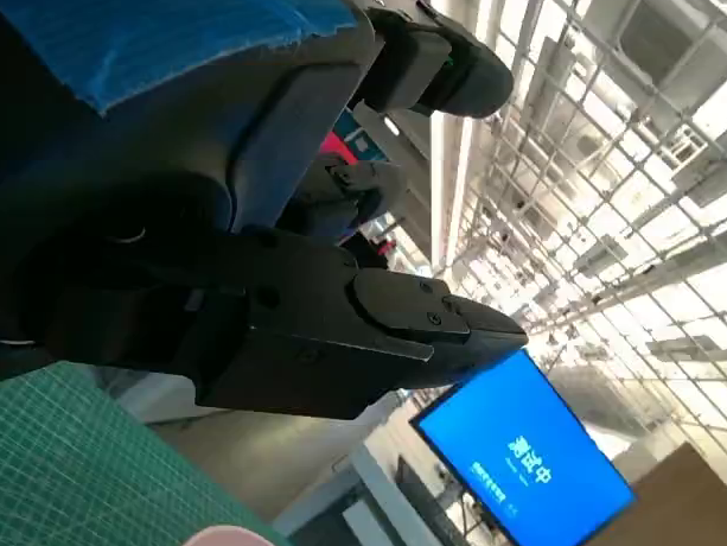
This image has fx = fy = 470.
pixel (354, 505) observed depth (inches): 39.7
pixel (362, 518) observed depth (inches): 39.1
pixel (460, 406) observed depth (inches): 45.0
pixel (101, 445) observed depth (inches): 15.0
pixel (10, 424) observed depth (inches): 12.6
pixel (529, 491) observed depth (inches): 45.2
